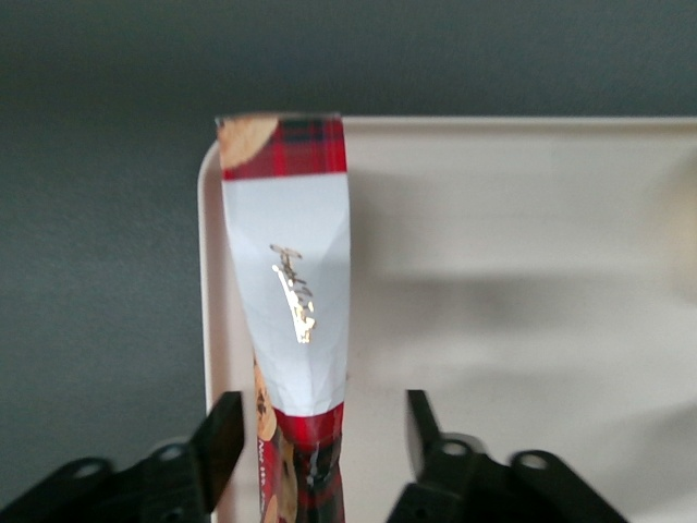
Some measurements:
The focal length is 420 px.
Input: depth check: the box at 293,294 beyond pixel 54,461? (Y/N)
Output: N.
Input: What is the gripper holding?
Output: Nothing visibly gripped
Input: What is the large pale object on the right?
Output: A white tray
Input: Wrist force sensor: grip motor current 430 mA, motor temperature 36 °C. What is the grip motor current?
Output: The grip motor current is 430 mA.
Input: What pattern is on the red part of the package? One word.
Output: Tartan
